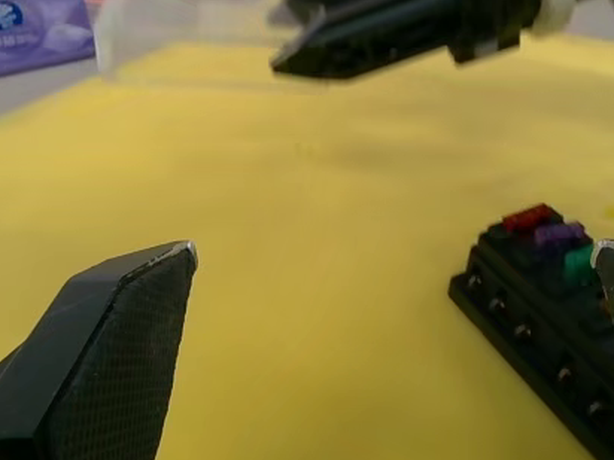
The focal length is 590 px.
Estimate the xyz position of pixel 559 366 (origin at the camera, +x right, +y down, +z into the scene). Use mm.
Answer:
(82, 45, 187)

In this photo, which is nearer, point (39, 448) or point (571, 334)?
point (39, 448)

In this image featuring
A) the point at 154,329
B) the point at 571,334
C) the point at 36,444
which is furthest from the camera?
the point at 571,334

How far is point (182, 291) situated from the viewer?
97 millimetres

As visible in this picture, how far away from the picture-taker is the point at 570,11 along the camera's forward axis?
0.206 metres

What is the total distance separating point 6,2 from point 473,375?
42.3cm

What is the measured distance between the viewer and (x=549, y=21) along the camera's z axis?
8.35 inches

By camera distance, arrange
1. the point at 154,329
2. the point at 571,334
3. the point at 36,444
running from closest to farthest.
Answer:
the point at 36,444 < the point at 154,329 < the point at 571,334

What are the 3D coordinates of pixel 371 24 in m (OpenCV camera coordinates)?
(0.024, -0.078, 0.218)

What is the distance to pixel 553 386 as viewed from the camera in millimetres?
186

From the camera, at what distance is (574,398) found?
181 mm

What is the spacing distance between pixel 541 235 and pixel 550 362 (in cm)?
4.3

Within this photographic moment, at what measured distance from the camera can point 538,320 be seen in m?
0.192

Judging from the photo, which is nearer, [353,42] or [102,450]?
[102,450]

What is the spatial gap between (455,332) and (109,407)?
170 millimetres

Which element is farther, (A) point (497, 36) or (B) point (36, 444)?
(A) point (497, 36)

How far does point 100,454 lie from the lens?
0.219 feet

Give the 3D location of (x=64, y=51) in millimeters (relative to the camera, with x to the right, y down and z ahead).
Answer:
(-193, -143, 468)

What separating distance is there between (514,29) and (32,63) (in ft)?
1.265

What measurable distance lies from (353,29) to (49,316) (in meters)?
0.179

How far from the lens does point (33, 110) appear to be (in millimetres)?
402

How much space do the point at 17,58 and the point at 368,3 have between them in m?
0.343

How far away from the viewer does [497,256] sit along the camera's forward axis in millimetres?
208
